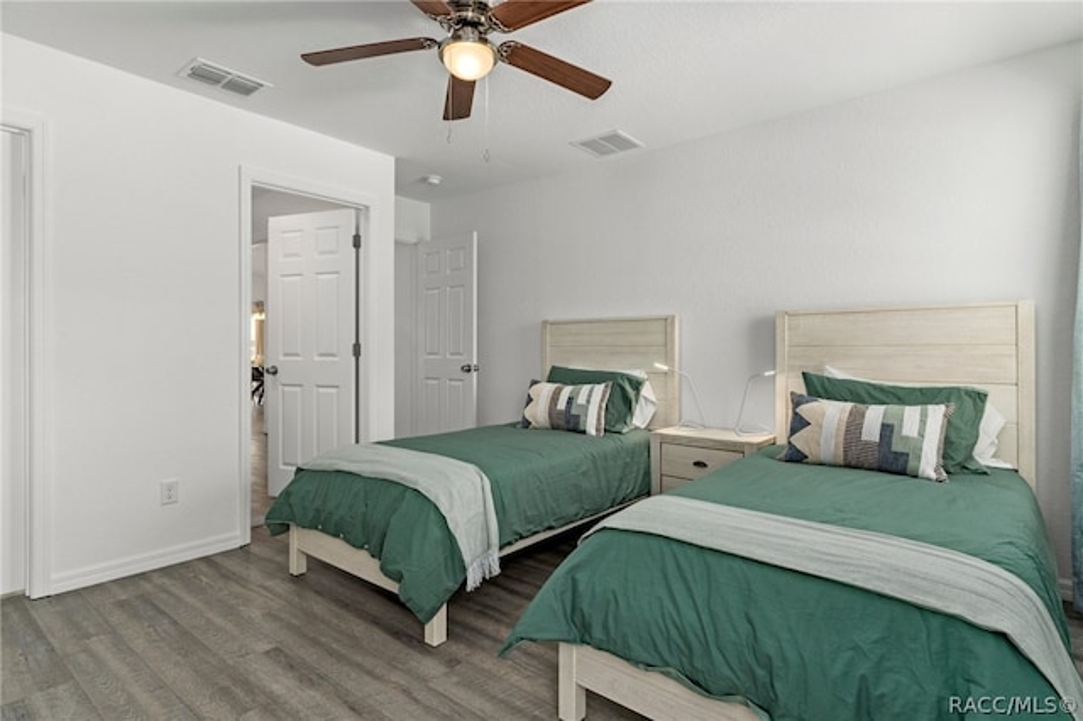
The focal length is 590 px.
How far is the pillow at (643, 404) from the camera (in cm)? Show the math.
Endpoints: (649, 380), (635, 428)
Actual span ≈ 32.7 cm
Span in the image = √((649 − 635)² + (428 − 380)²) = 50 px
Depth = focal length × actual span ÷ span in the image = 590 × 32.7 ÷ 50 = 385.9 cm
